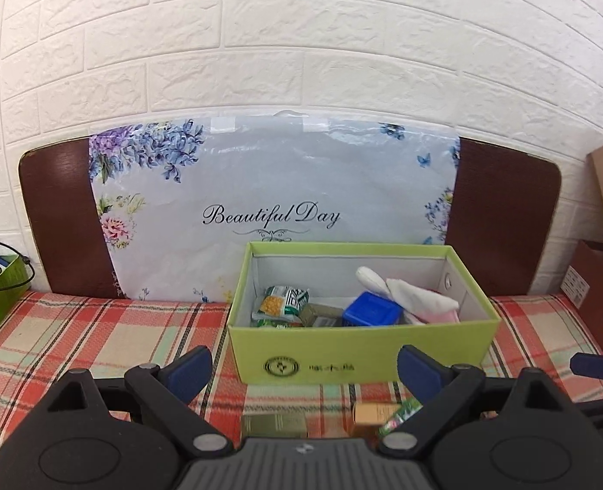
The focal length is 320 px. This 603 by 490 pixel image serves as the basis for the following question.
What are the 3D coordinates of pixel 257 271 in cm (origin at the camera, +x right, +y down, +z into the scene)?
(-5.9, 3.5, 42.7)

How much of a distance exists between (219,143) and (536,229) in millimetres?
487

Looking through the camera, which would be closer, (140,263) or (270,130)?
(270,130)

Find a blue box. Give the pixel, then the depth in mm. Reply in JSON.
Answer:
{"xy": [372, 308], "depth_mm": 353}

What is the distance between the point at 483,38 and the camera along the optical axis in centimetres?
31.6

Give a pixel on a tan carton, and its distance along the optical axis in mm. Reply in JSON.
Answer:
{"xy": [372, 413], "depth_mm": 263}

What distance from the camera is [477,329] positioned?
28.5 centimetres

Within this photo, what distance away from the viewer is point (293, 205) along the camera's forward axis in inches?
15.63

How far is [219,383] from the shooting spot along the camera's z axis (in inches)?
12.58

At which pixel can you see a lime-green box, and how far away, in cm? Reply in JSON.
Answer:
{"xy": [361, 356], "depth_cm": 30.0}

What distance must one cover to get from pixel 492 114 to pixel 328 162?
0.249 metres

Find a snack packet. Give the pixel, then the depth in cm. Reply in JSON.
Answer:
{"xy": [281, 300], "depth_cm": 40.3}

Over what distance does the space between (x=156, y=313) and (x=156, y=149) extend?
227 mm

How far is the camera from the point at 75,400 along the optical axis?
7.3 cm

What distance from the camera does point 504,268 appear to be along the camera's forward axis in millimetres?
449

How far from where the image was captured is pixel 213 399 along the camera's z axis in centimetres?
30.0

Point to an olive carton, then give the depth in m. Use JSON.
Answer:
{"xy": [275, 425], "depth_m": 0.258}

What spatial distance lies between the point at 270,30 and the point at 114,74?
209mm

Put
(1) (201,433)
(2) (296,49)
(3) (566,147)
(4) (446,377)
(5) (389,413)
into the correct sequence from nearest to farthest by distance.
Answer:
(1) (201,433) → (4) (446,377) → (5) (389,413) → (2) (296,49) → (3) (566,147)

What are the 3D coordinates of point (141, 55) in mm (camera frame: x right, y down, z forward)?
(-202, -245, 321)

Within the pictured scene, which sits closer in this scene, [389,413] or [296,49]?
[389,413]

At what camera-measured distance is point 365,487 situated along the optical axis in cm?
4.4
